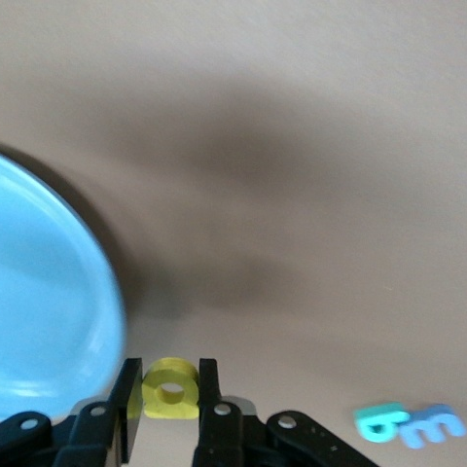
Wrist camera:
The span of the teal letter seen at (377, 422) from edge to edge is 32 millimeters.
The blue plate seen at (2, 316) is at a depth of 247 millimeters.
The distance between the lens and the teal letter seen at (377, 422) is 246 millimeters.
